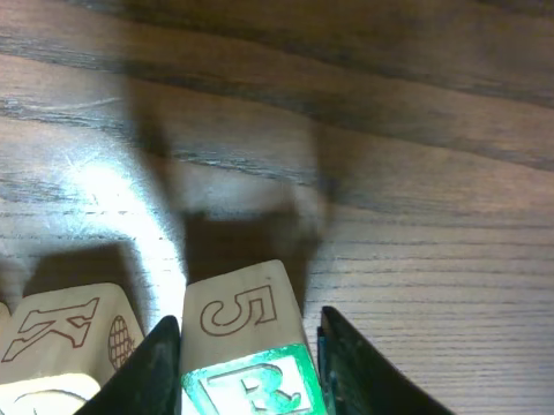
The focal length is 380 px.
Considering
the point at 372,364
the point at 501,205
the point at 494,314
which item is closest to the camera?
the point at 372,364

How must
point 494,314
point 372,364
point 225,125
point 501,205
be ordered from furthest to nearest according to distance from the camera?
point 494,314 → point 501,205 → point 225,125 → point 372,364

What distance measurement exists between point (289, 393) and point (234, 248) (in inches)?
1.54

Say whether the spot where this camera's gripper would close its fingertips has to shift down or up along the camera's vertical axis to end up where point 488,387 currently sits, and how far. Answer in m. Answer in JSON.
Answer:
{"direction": "down", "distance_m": 0.037}

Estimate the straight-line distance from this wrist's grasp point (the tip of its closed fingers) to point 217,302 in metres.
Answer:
0.012

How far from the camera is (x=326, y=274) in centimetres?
11.4

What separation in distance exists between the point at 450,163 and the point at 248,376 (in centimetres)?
7.3

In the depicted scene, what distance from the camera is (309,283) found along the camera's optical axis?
0.377ft

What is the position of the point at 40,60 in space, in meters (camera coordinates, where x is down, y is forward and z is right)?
(-0.031, 0.074, -0.050)

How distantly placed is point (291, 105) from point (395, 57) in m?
0.025

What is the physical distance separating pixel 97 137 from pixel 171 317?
4.6 cm

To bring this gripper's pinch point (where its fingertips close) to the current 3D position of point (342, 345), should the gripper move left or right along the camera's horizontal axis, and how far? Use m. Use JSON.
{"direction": "right", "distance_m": 0.022}

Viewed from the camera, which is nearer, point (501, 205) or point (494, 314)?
point (501, 205)

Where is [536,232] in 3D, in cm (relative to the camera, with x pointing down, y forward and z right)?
(0.7, 11.8, 7.6)

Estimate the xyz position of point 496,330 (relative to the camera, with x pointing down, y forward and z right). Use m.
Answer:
(0.043, 0.138, 0.076)

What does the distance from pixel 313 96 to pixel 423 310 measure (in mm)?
82

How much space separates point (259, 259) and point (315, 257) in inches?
0.65

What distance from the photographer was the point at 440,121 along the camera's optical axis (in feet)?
0.313

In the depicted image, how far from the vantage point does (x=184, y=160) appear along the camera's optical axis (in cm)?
9.0

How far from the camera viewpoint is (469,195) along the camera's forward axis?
108mm

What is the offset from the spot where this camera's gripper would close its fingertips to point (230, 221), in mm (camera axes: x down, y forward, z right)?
(-31, 6, -3)

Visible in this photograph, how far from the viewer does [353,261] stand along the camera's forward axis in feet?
0.372

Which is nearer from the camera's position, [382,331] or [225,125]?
[225,125]

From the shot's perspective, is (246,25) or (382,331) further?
(382,331)

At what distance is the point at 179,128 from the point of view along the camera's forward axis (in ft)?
0.281

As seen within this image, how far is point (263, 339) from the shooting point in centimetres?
8.4

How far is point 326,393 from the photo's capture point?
3.49 inches
